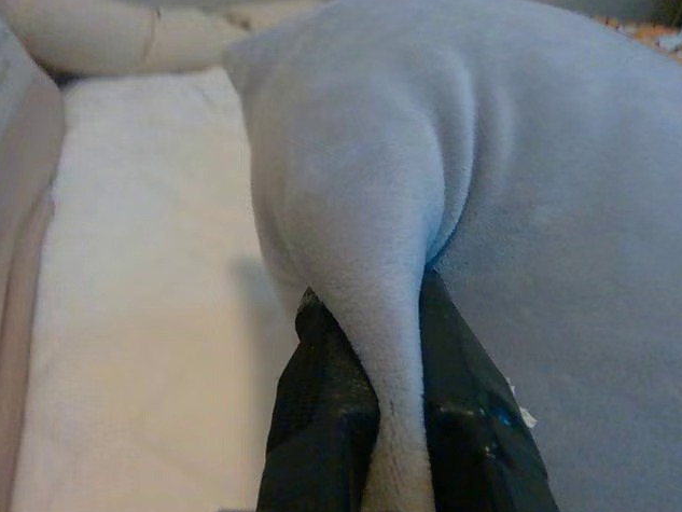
Compute the depth of the spot at pixel (140, 225) in camera coordinates. 20.1 inches
What's the distance to the spot at pixel (481, 177) from the camera position? 4.1 inches
Between the spot at pixel (507, 211) and the spot at pixel (202, 295), which is nearer the lens? the spot at pixel (507, 211)
What's the depth of the spot at pixel (379, 476) in this frame? 2.4 inches
What distance is the spot at pixel (328, 94) from the camera at? 4.3 inches
